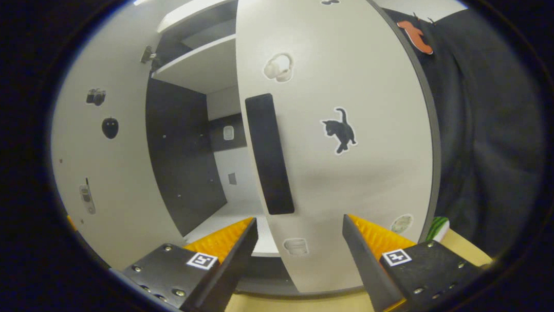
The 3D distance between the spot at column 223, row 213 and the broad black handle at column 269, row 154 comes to 33.7 cm.
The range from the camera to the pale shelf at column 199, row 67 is 30.9 cm.
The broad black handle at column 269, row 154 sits 17.1 cm from the camera.
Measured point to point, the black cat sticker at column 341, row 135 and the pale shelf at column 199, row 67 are 36.3 cm apart.
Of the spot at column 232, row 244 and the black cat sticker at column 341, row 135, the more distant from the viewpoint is the black cat sticker at column 341, row 135.
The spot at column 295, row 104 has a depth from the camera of 19.0 cm.
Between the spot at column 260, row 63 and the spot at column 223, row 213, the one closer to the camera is the spot at column 260, row 63.
